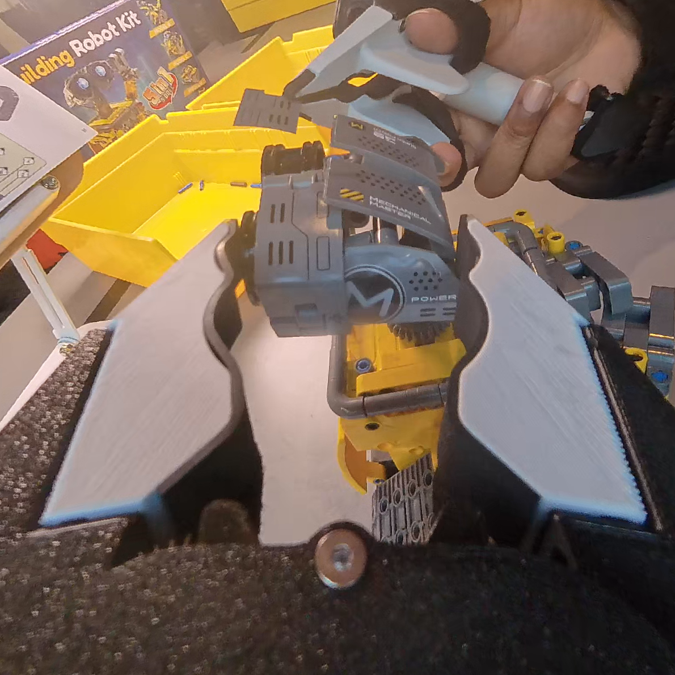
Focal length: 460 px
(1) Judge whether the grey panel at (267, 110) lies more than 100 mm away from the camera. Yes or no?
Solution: Yes
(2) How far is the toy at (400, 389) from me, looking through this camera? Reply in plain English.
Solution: Its depth is about 175 mm.
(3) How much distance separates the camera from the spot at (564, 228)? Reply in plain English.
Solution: It's 341 mm away.
